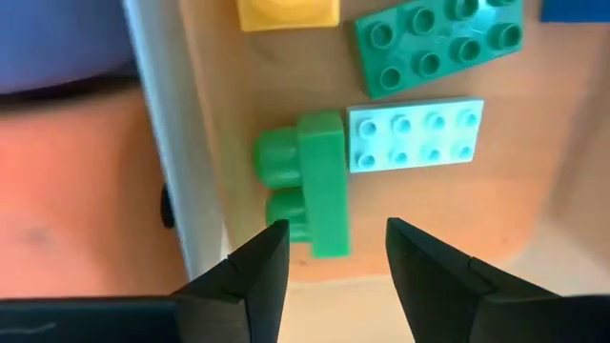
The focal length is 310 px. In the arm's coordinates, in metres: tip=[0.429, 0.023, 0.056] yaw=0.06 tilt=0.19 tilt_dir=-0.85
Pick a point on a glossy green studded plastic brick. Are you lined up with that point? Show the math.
Glossy green studded plastic brick: pixel (310, 181)
Going straight down, the gripper lands at: (323, 187)
Error right in the image ≈ -0.006 m
Error up in the image ≈ 0.003 m
Image right, in the arm's axes = (cos(yaw), sin(yaw)) = (cos(0.06), sin(0.06)) = (0.998, 0.060)
Image up, in the arm's axes = (-sin(yaw), cos(yaw)) = (-0.060, 0.998)
Move = error right * image right + error up * image up = -0.006 * (0.998, 0.060) + 0.003 * (-0.060, 0.998) = (-0.006, 0.003) m
Goal = tip + move = (0.429, 0.023) + (-0.006, 0.003) = (0.423, 0.026) m
Distance to move = sqrt((-0.006)^2 + 0.003^2) = 0.007 m
Lined up (within 0.02 m)? 0.007 < 0.02, so yes
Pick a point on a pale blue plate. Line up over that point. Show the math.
Pale blue plate: pixel (416, 135)
Going straight down, the gripper lands at: (323, 187)
Error right in the image ≈ 0.046 m
Error up in the image ≈ 0.016 m
Image right, in the arm's axes = (cos(yaw), sin(yaw)) = (cos(0.06), sin(0.06)) = (0.998, 0.060)
Image up, in the arm's axes = (-sin(yaw), cos(yaw)) = (-0.060, 0.998)
Move = error right * image right + error up * image up = 0.046 * (0.998, 0.060) + 0.016 * (-0.060, 0.998) = (0.045, 0.019) m
Goal = tip + move = (0.429, 0.023) + (0.045, 0.019) = (0.474, 0.042) m
Distance to move = sqrt(0.045^2 + 0.019^2) = 0.049 m
Already lined up (within 0.02 m)? 0.049 >= 0.02, so no
